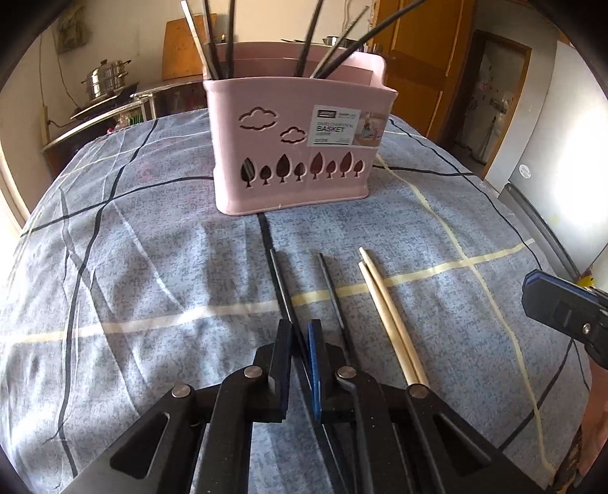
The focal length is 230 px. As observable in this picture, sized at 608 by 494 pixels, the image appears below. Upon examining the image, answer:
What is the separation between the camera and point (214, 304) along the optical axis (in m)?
0.131

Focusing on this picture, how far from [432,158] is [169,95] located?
54.71 inches

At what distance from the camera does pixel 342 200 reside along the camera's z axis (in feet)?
0.673

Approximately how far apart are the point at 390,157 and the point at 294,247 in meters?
0.224

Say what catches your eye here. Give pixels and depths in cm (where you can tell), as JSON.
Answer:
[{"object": "pink utensil basket", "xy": [289, 152], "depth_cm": 16.1}, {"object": "steamer pot", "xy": [107, 78]}]

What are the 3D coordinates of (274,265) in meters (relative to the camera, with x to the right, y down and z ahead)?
(-0.018, 0.000, 0.154)

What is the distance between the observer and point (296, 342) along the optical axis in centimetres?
12.3

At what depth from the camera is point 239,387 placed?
7.0 cm

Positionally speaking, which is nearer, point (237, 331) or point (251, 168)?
point (237, 331)

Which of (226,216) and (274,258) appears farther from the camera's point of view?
(226,216)

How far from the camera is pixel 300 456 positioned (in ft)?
0.282

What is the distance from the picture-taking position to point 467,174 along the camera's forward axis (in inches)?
12.02

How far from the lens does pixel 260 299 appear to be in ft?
0.453

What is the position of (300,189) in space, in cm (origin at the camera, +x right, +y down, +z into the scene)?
(-0.1, -6.5, 19.1)

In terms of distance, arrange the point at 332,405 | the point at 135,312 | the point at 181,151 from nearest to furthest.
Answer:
1. the point at 332,405
2. the point at 135,312
3. the point at 181,151

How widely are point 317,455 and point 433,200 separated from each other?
26.0 cm

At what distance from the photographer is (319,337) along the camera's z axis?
0.102 m

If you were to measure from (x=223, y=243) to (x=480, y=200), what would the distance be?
33.8cm
